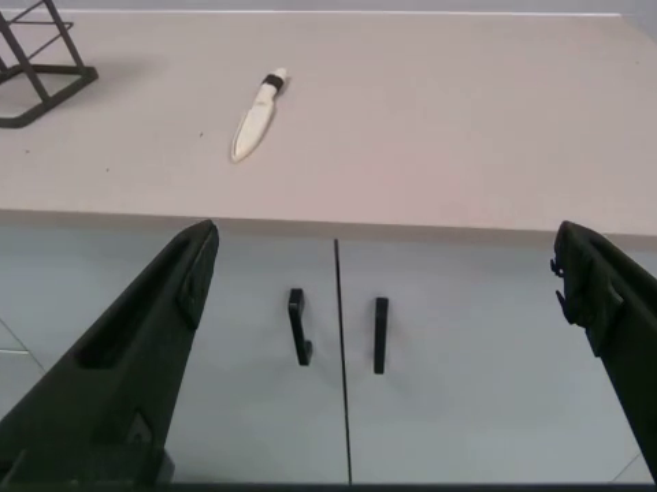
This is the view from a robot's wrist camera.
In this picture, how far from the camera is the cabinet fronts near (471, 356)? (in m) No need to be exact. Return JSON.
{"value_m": 0.43}

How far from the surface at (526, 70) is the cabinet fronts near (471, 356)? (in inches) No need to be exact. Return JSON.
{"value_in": 14}

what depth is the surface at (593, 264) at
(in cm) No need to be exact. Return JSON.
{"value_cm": 10}

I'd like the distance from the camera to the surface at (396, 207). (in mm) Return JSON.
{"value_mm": 354}

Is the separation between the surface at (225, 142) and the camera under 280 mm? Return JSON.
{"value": false}

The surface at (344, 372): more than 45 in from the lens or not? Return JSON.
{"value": false}

